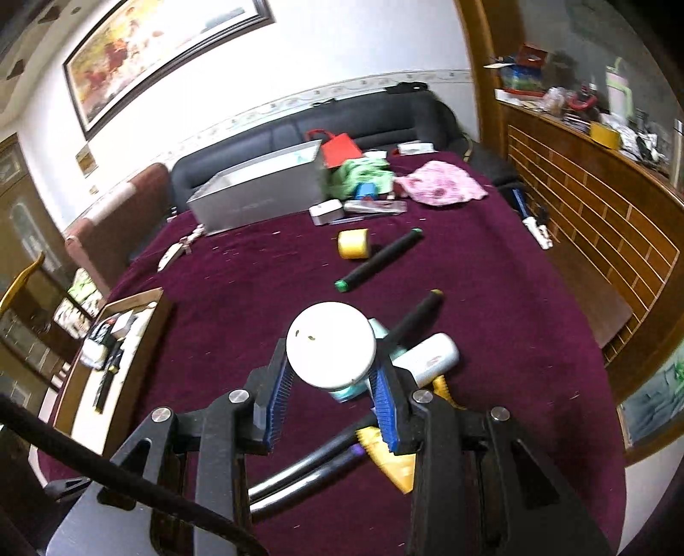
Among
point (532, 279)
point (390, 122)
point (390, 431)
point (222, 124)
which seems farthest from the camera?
point (222, 124)

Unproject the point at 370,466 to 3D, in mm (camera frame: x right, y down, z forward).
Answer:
(32, 146, 169)

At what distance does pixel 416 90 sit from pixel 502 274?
1.398 m

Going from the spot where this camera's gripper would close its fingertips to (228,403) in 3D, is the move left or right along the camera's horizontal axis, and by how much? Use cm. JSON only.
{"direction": "left", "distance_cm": 3.3}

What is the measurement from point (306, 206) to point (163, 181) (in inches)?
64.45

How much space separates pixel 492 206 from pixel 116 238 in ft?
5.556

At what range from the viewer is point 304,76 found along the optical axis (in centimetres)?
121.9

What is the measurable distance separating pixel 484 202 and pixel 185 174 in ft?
5.502

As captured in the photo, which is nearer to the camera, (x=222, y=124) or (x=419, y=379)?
(x=419, y=379)

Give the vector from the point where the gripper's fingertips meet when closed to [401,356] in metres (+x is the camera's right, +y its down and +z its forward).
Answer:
(0.061, 0.027, 0.084)

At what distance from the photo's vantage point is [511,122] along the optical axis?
2.629 feet

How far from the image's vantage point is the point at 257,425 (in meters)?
0.068

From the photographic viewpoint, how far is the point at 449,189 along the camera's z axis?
384 millimetres

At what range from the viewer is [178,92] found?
121.5cm

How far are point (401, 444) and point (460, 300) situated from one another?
0.237 m

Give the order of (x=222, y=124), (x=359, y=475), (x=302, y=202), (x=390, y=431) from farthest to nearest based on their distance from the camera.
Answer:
(x=222, y=124)
(x=302, y=202)
(x=359, y=475)
(x=390, y=431)

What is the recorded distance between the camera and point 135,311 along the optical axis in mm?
389

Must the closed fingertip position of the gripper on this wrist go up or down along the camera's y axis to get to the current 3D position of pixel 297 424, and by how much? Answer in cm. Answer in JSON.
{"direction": "down", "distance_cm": 9.2}

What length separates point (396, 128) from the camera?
123.2 cm

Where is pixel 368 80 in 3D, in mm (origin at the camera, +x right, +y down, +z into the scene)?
(234, -1191, 1219)

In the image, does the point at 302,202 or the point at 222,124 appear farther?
the point at 222,124

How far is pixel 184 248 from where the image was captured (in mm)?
522

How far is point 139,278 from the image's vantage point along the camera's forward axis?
1.643 ft

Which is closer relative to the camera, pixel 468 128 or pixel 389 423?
pixel 389 423

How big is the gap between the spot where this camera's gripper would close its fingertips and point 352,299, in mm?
181

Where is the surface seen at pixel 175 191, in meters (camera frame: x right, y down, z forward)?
(-1.011, -0.590, 1.451)

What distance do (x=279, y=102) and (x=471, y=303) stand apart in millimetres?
1626
